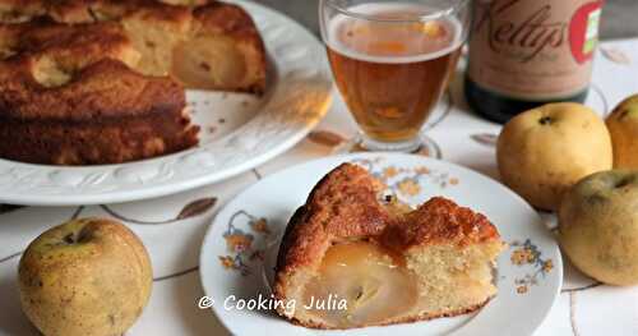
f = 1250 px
the apple @ (551,151) further than 1.4 metres from cam Answer: no
Depth of the cake @ (380,258) from the viewer? Tell me briefly. Answer: Roughly 0.672 metres.
Distance from camera: which is greater, the amber liquid in glass or the spot at (44,270)? Tell me briefly. Answer: That's the amber liquid in glass.
camera to the spot at (559,150) distance pls
Tell me briefly. Answer: That's 0.747 metres.
If you measured straight from the spot at (559,150) to the apple @ (551,151) with a ruler, what would you get? Tell me briefly. Answer: Around 0.005 metres, point to point.
Less than 0.4 metres between the lens and the spot at (103,263)? Answer: no
The spot at (328,197): less than 0.3 metres from camera? Answer: no
